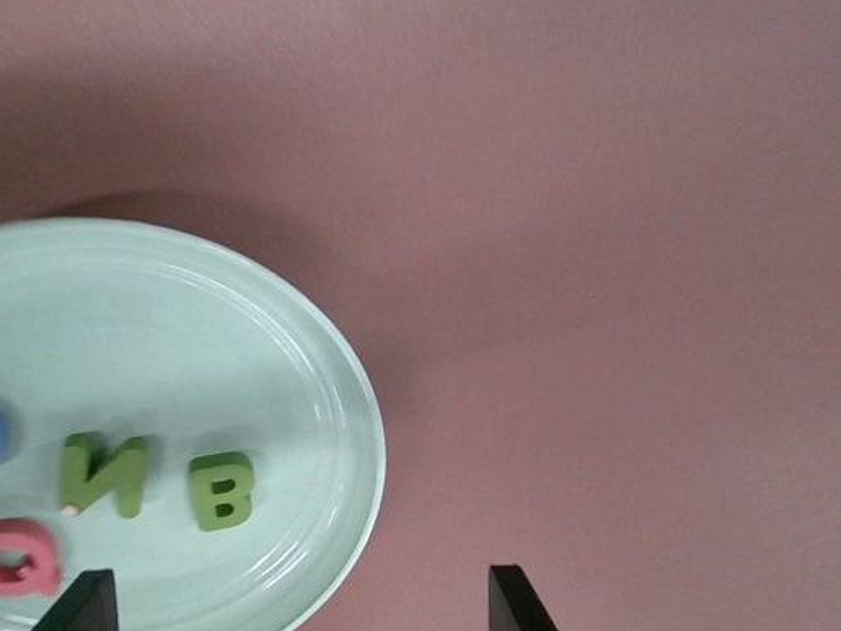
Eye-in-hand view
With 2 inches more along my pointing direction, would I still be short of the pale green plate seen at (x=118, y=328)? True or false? True
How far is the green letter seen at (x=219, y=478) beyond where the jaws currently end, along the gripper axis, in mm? 79
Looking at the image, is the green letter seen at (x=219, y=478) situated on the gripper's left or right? left
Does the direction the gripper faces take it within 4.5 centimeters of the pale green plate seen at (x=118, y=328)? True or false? False
